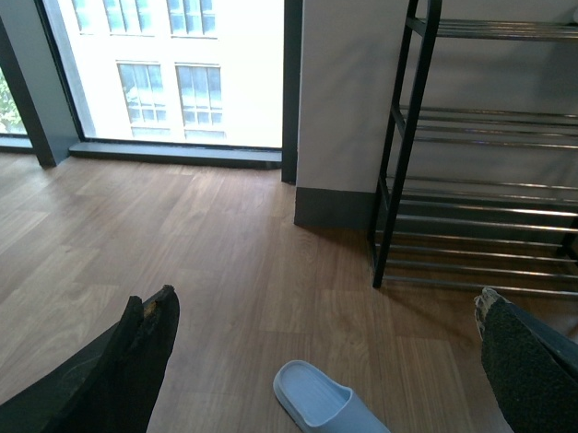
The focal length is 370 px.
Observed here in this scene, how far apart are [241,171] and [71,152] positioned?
0.65m

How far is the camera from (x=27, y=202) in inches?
44.21

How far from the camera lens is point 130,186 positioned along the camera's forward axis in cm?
121.8

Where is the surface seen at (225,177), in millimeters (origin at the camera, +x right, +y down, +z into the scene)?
(-219, -134, 1270)

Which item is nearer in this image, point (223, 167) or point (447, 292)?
point (447, 292)

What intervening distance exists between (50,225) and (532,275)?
1236 mm

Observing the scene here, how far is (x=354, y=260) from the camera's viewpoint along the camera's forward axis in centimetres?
87.8

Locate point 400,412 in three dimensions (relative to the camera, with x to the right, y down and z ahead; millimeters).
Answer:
(178, 313, 579)

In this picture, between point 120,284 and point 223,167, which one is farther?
point 223,167

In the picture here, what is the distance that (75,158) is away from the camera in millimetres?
1398

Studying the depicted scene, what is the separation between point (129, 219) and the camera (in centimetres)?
103.8

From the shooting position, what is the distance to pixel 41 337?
27.21 inches

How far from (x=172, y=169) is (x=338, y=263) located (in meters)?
0.76

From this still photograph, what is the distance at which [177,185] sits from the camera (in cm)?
122.4

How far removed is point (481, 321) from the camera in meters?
0.09

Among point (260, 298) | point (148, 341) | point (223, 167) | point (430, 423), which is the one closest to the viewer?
point (148, 341)

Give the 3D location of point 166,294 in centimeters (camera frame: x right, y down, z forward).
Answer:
(-3.0, 1.9, 9.0)

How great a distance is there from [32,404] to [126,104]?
1494 mm

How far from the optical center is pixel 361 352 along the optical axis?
66.8 centimetres

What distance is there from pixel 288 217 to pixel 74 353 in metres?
0.60

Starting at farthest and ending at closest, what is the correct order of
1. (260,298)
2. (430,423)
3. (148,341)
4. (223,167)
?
(223,167) → (260,298) → (430,423) → (148,341)

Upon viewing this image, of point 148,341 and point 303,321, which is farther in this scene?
point 303,321

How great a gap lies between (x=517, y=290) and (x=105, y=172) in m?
1.30
